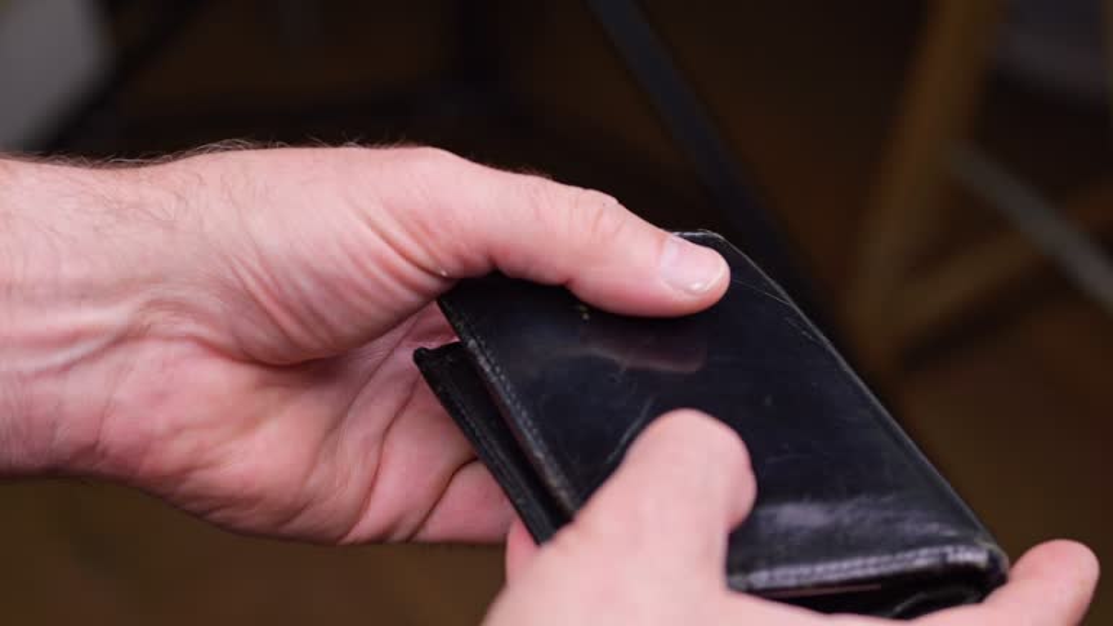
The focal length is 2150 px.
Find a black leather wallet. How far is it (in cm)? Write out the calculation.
Position in the image: (741, 376)
Edge pixels: (441, 306), (1006, 562)
Size in the image = sqrt((1006 - 441)^2 + (562 - 306)^2) = 620 px
Real size: about 11.5 cm
Depth = focal length * real size / size in the image = 2150 * 11.5 / 620 = 39.9 cm
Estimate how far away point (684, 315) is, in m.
0.419
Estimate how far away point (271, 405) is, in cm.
47.1
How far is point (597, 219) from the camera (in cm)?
42.8
